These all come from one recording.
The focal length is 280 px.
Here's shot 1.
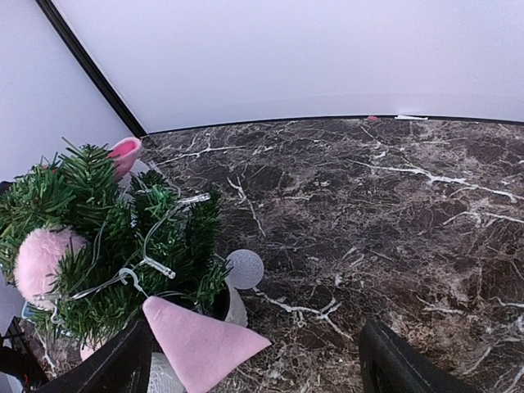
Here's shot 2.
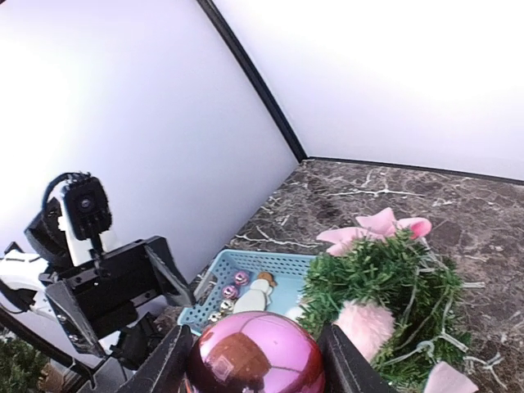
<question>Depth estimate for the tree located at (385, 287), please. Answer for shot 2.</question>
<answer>about 18.7 cm</answer>
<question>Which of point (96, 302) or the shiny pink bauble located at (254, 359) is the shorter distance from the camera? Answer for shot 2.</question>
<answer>the shiny pink bauble located at (254, 359)</answer>
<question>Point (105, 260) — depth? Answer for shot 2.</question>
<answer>about 21.9 cm</answer>
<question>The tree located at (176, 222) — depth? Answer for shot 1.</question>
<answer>about 19.8 cm</answer>
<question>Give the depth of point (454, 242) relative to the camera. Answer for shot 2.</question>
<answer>about 42.3 cm</answer>
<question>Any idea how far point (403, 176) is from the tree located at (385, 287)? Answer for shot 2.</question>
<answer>about 52.4 cm</answer>
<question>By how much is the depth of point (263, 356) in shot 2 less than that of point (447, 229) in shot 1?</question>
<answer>23.3 cm</answer>
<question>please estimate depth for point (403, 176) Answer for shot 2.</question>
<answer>about 62.1 cm</answer>
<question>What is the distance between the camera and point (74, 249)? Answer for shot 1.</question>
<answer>about 15.1 cm</answer>
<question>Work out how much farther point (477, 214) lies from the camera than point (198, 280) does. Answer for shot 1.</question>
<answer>about 5.7 cm</answer>
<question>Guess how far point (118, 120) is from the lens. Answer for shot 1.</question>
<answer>about 84.1 cm</answer>
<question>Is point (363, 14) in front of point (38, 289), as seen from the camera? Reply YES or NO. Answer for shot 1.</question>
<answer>NO</answer>
